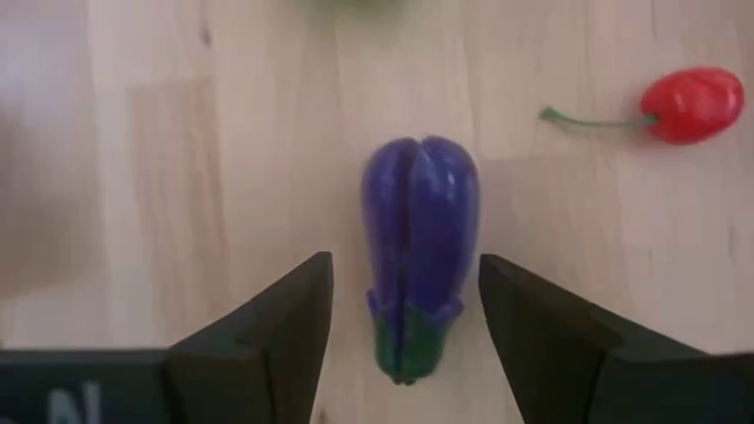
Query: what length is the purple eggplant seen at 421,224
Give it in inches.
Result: 2.8 inches
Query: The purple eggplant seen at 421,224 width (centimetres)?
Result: 3.0 centimetres
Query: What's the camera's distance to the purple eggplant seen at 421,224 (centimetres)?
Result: 10.5 centimetres
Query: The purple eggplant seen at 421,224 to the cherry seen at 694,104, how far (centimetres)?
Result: 9.2 centimetres
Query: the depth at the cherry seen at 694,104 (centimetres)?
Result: 11.4 centimetres
